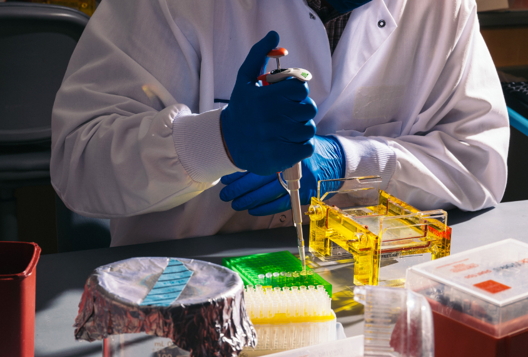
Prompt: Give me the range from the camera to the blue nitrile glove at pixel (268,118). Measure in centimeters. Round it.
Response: 90 centimeters

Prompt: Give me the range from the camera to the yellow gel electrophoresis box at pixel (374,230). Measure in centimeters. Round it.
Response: 86 centimeters

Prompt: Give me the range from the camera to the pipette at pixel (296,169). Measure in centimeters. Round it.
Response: 88 centimeters

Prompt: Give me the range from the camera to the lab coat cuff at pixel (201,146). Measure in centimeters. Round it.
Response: 95 centimeters

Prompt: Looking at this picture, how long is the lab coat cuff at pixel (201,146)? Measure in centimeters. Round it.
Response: 10 centimeters

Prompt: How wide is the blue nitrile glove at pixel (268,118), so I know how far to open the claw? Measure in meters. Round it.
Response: 0.12 meters

